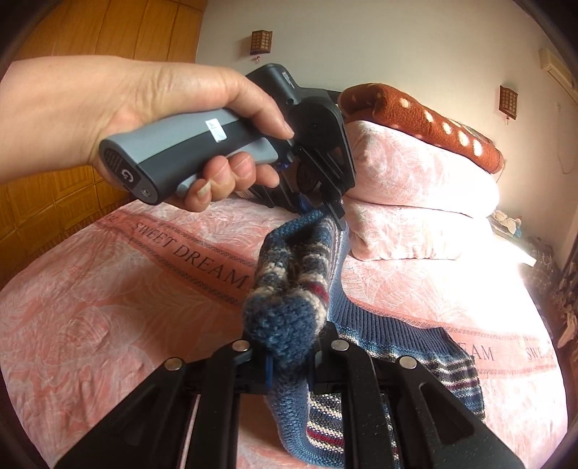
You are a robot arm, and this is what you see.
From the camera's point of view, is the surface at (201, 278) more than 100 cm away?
No.
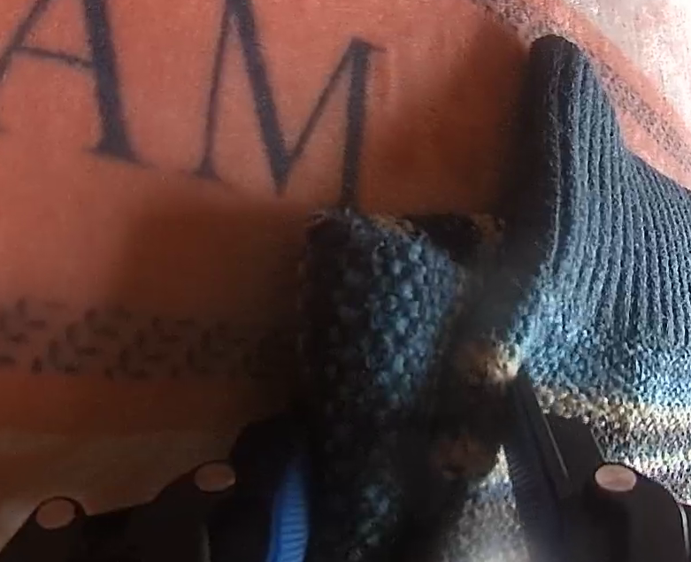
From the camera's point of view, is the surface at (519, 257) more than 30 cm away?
No.
